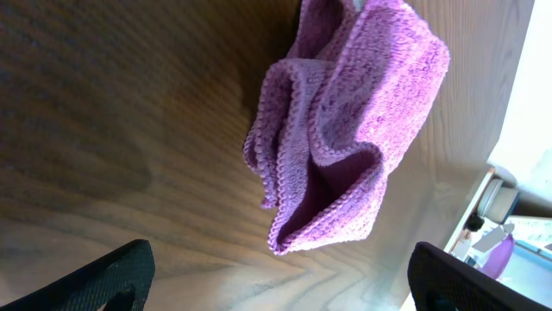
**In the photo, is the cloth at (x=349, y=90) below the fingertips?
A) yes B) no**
B

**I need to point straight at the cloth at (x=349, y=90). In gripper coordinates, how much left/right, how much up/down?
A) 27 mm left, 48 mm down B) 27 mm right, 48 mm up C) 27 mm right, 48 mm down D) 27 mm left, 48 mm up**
B

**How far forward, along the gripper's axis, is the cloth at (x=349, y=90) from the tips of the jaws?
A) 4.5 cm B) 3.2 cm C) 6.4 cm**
B

